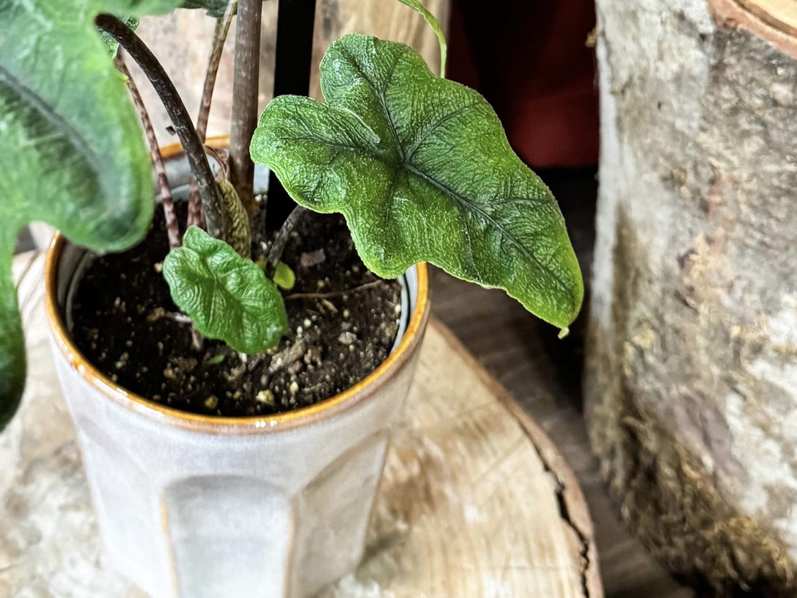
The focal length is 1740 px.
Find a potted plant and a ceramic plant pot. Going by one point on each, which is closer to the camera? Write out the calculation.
Potted plant: pixel (44, 37), depth ≈ 45.3 cm
Ceramic plant pot: pixel (231, 475), depth ≈ 59.8 cm
Comparison: 45.3 < 59.8
Answer: potted plant
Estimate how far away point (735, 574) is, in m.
0.855
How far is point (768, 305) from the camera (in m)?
0.761
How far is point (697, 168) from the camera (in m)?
0.759
